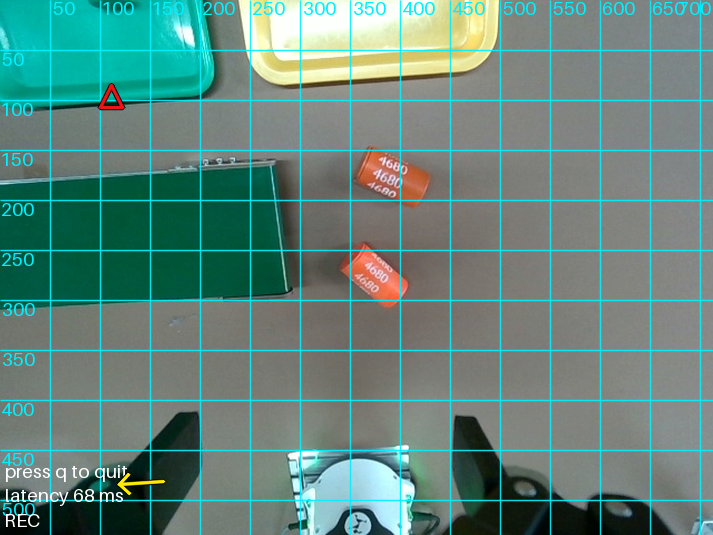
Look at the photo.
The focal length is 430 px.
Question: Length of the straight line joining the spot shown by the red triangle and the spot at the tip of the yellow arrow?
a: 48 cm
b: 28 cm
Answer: a

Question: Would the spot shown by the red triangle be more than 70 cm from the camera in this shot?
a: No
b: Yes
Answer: a

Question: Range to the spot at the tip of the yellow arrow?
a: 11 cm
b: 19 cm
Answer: a

